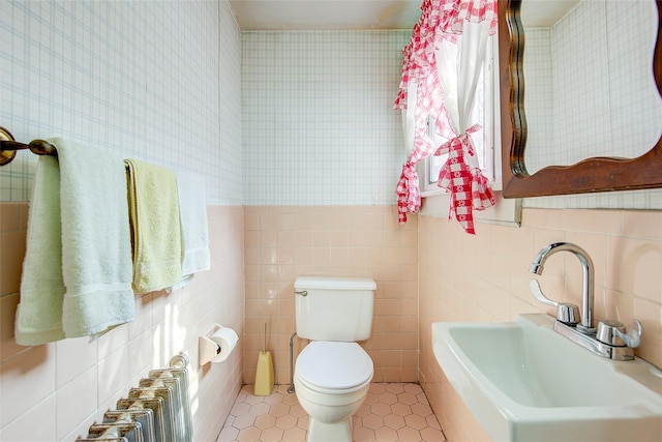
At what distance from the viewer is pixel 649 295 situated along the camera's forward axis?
2.13 feet

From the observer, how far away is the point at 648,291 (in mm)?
652

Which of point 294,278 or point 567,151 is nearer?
point 567,151

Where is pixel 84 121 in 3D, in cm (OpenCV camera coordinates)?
(-65, -26, 86)

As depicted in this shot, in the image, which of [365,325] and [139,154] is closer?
[139,154]

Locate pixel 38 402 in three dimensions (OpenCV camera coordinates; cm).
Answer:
(-63, 39, 70)

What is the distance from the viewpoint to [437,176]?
6.48ft

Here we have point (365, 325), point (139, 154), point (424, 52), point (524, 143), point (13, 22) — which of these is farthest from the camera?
point (365, 325)

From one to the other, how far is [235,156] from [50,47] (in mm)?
1336

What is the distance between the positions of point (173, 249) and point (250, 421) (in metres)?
1.35

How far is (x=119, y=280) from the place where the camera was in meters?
0.74

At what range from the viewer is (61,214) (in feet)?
2.10

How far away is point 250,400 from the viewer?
6.71ft

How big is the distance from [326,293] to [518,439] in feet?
5.01

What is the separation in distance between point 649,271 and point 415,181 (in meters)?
1.35

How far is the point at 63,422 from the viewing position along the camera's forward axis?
0.77 metres

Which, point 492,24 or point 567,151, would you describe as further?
point 492,24

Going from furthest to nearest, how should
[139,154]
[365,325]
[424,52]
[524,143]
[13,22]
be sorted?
[365,325] > [424,52] > [139,154] > [524,143] > [13,22]

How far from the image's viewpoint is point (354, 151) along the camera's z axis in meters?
2.21

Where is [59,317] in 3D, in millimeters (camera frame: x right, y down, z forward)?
(-559, 198, 666)

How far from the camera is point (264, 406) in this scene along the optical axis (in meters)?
1.98

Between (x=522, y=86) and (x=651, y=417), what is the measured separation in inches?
31.9

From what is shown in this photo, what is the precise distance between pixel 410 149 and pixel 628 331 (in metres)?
1.46
